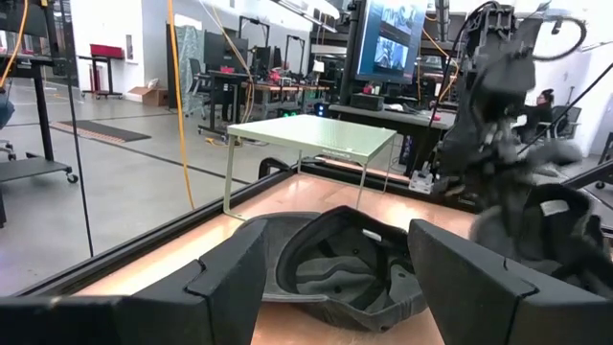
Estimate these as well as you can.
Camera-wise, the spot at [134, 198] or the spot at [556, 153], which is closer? The spot at [556, 153].
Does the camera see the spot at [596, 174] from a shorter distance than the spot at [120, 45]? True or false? True.
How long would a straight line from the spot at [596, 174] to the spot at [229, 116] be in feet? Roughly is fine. 16 feet.
